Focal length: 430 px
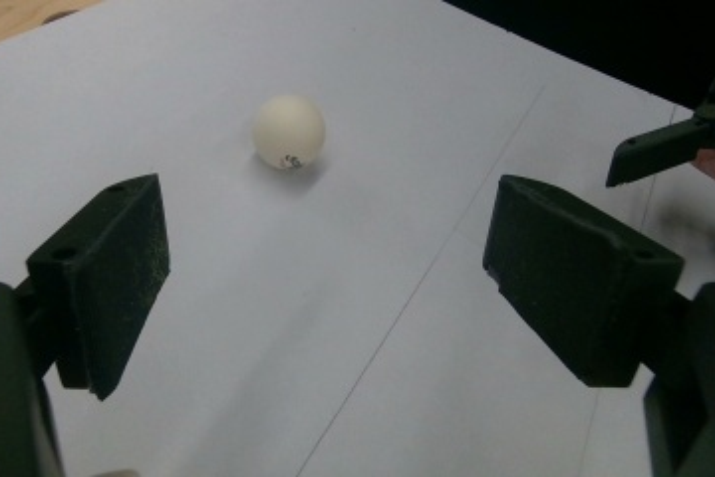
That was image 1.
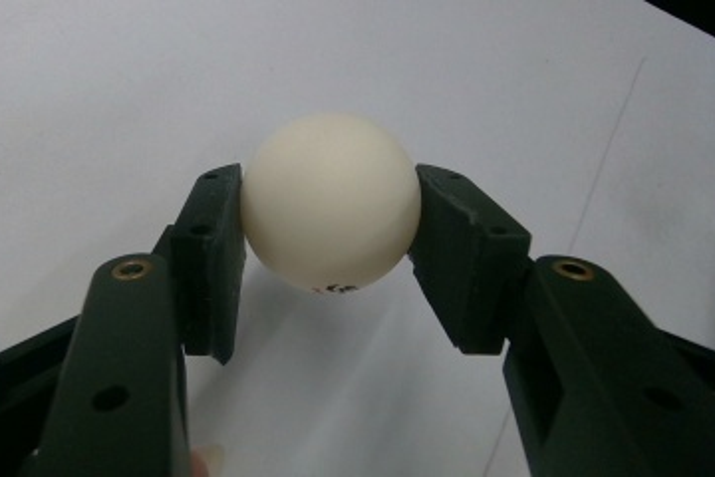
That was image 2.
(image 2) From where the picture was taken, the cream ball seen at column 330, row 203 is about 78 mm away.
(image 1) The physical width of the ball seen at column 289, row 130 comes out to 38 mm.
